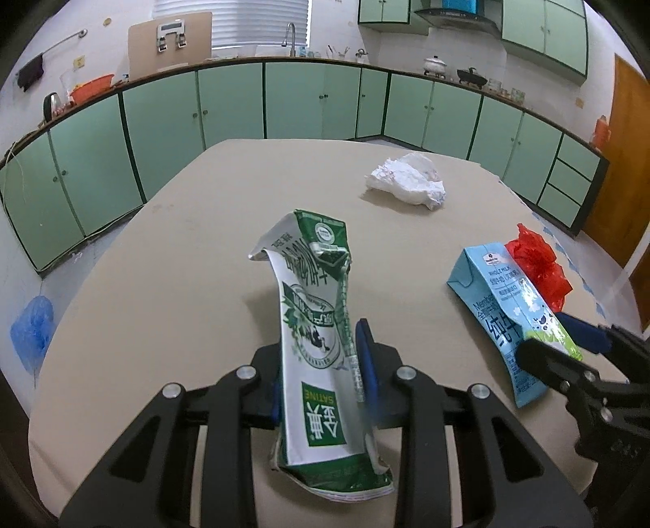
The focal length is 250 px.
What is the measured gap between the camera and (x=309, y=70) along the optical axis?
1.349m

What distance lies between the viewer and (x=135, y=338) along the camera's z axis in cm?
13.0

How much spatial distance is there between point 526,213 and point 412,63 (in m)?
2.879

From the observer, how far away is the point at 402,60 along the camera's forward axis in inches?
80.97

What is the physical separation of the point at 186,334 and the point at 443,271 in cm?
19.5

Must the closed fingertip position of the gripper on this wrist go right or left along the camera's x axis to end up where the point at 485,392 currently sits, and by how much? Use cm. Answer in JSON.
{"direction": "right", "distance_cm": 5.2}

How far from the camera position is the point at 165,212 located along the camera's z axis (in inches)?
9.47

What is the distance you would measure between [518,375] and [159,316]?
0.238m

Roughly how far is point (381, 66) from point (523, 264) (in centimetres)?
328.2

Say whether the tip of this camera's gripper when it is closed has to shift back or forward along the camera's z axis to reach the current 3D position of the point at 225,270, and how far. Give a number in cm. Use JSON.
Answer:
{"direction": "forward", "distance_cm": 5.1}

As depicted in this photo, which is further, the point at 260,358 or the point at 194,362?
the point at 194,362

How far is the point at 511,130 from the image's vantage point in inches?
53.27

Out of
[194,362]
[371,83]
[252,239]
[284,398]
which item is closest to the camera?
[284,398]

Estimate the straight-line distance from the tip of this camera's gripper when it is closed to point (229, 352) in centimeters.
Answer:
6.0

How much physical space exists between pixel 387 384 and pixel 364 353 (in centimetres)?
1.8

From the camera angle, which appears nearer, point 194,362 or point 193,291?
point 194,362

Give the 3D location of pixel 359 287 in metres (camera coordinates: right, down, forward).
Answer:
(0.023, 0.014, 0.173)

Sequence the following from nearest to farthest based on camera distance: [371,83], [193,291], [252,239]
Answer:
[193,291] → [252,239] → [371,83]

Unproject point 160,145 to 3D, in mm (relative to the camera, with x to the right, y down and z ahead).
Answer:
(-917, -669, 1026)

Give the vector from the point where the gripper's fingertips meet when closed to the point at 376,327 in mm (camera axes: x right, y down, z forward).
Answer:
(31, 3, 20)

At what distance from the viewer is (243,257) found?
0.192 m

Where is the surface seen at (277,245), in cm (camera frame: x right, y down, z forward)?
(-2.4, -1.1, 12.1)

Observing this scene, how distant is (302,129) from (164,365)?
187.1 cm

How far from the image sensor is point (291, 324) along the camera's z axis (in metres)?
0.092

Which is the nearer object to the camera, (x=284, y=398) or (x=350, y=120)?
(x=284, y=398)

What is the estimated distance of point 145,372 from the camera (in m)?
0.115

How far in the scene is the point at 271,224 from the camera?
22.4 cm
